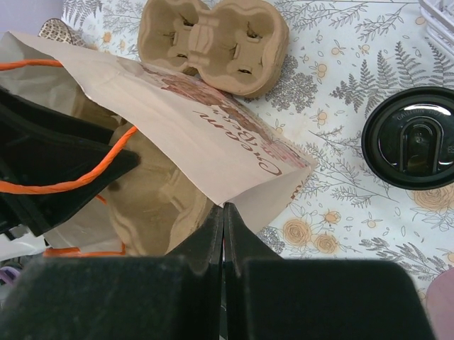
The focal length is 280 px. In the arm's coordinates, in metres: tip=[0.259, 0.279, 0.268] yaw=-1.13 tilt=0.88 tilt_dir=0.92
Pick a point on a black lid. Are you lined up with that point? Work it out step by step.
Black lid: at (408, 131)
Going straight down, the gripper lands at: (319, 168)
Offset right in the picture ≈ 0.092 m
Offset up in the picture ≈ 0.045 m
Picture right, in the arm's axes = (cos(yaw), sin(yaw)) = (cos(-1.13), sin(-1.13)) = (0.427, -0.904)
Picture up, in the arm's axes = (-sin(yaw), cos(yaw)) = (0.904, 0.427)
Move = offset right · picture right + offset up · picture up = 0.092 · (0.427, -0.904) + 0.045 · (0.904, 0.427) = (0.080, -0.064) m
Target = tip + move = (0.259, 0.279) + (0.080, -0.064) = (0.339, 0.215) m
Length of the move = √(0.080² + (-0.064)²) = 0.102 m
Lined up (within 0.02 m)? 0.102 ≥ 0.02, so no
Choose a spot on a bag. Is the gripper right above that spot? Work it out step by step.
Bag: at (225, 154)
Going straight down, the gripper lands at: (319, 168)
Offset right in the picture ≈ -0.019 m
Offset up in the picture ≈ 0.027 m
Picture right, in the arm's axes = (cos(yaw), sin(yaw)) = (cos(-1.13), sin(-1.13)) = (0.427, -0.904)
Picture up, in the arm's axes = (-sin(yaw), cos(yaw)) = (0.904, 0.427)
Move = offset right · picture right + offset up · picture up = -0.019 · (0.427, -0.904) + 0.027 · (0.904, 0.427) = (0.016, 0.029) m
Target = tip + move = (0.259, 0.279) + (0.016, 0.029) = (0.275, 0.308) m
Length of the move = √(0.016² + 0.029²) = 0.033 m
Lined up (within 0.02 m)? 0.033 ≥ 0.02, so no
